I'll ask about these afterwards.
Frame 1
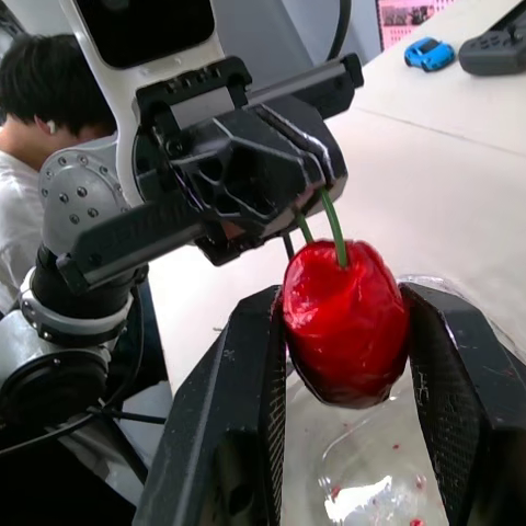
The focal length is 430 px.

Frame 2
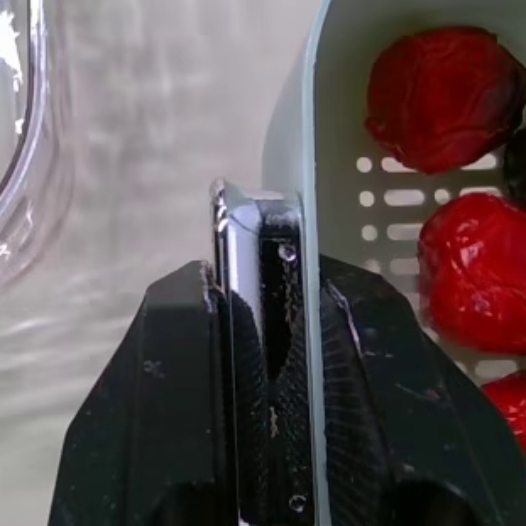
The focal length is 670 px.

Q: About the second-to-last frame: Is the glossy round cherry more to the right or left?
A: right
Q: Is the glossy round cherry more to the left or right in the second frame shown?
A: right
